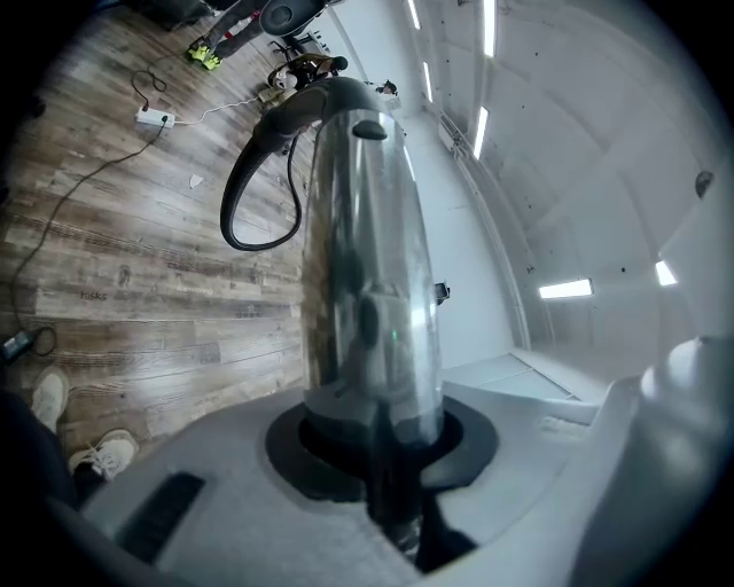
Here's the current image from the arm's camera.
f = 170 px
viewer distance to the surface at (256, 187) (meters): 0.99
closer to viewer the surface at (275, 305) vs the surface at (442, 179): surface at (275, 305)
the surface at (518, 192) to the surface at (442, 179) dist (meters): 2.01
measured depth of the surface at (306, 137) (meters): 1.91
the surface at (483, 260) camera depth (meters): 3.75
